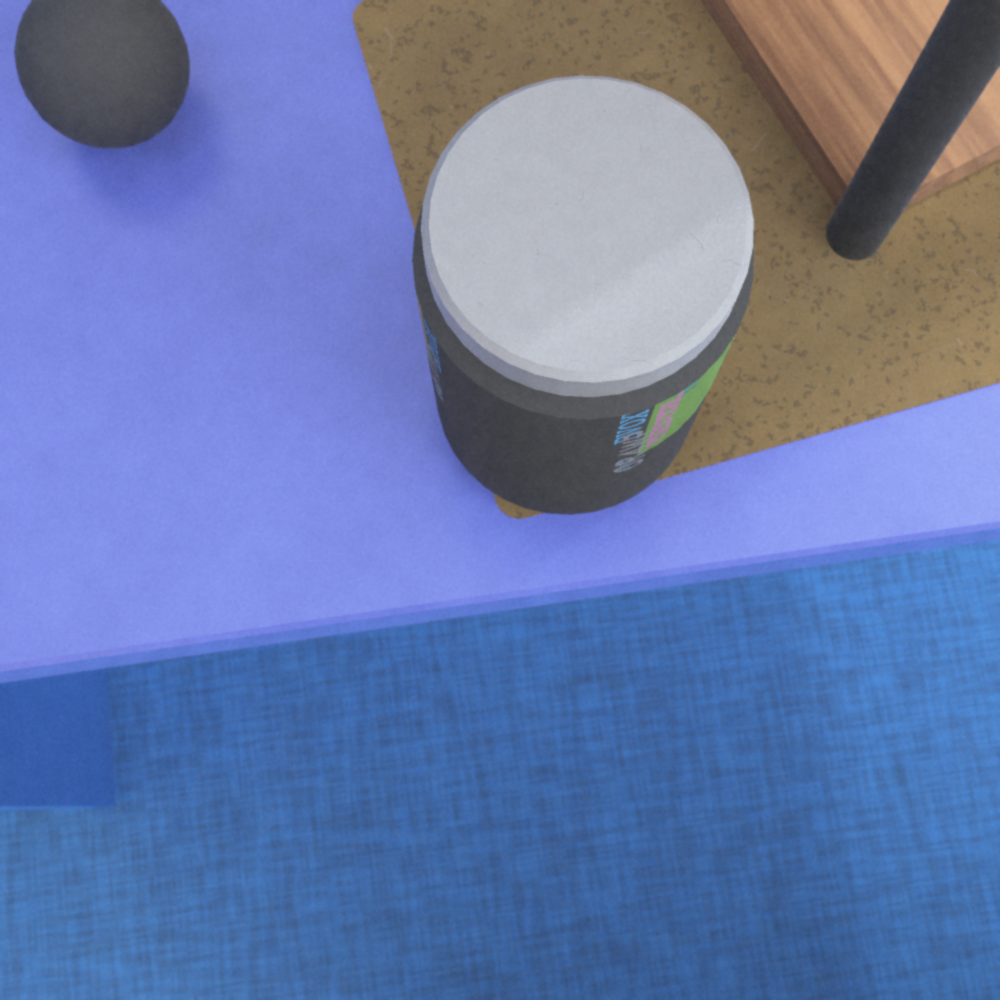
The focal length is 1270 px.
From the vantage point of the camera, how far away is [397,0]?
0.468 metres

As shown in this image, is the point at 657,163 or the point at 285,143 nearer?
the point at 657,163

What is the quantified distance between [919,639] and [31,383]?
1090 mm

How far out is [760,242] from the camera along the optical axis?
0.445 meters

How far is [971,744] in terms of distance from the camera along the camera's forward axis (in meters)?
1.303

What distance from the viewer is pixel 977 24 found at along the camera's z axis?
312 mm

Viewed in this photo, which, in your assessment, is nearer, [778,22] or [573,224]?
[573,224]

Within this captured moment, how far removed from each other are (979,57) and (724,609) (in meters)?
1.046

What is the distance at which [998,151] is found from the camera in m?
0.442

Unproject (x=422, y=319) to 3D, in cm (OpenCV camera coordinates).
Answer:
(-2.0, -4.7, 33.1)

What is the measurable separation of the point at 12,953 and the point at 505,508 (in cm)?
106.8

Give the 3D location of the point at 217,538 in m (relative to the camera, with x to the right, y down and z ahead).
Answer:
(-0.094, 0.013, 0.422)

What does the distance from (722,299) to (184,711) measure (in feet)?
3.668

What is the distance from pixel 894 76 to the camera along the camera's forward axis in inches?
17.39

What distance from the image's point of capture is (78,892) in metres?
1.276

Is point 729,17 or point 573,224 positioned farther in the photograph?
point 729,17

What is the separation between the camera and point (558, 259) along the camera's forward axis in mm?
301
